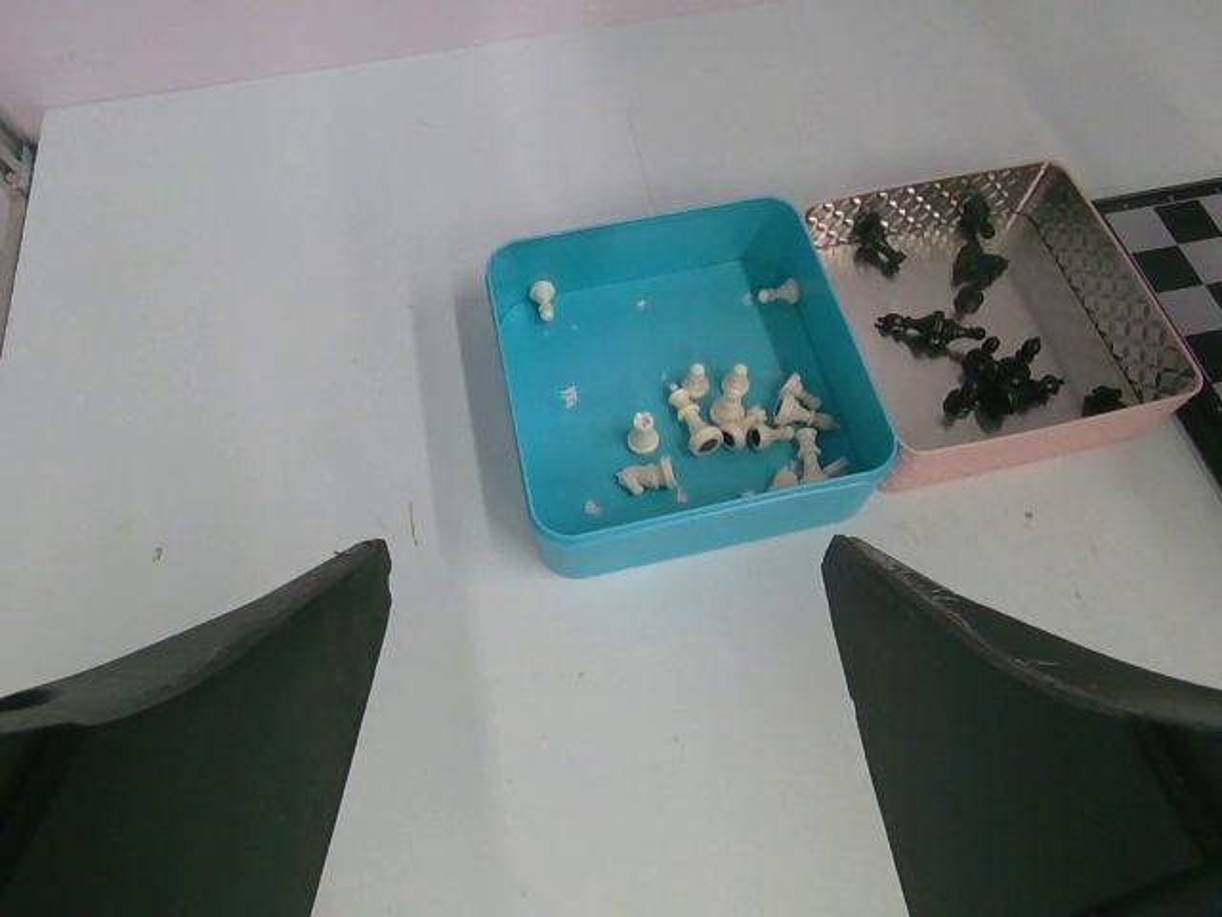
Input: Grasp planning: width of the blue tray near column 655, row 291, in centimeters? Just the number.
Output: 19.4
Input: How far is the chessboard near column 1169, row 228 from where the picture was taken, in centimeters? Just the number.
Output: 47.0
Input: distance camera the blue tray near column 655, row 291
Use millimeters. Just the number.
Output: 471
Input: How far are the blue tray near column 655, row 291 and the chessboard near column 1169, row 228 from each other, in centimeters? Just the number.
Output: 32.9
